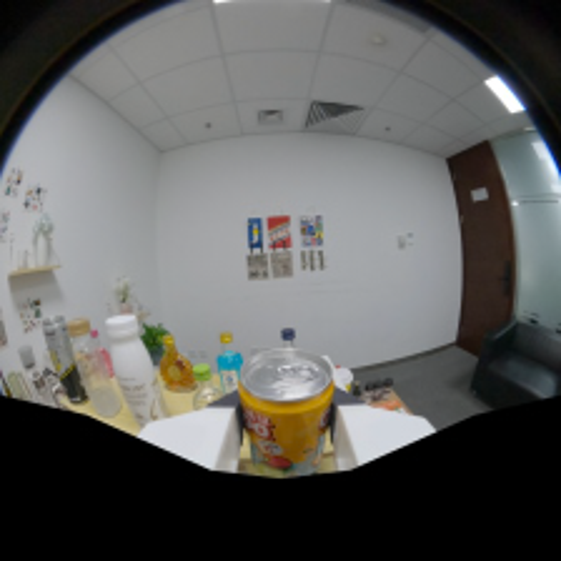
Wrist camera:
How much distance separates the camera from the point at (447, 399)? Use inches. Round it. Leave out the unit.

50

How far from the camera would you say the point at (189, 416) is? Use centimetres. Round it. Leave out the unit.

8

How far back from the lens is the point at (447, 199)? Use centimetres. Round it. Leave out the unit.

197

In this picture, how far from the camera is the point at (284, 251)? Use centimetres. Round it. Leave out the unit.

196

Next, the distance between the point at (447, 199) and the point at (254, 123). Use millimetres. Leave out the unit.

2385

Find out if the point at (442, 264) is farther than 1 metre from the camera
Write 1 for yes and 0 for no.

1

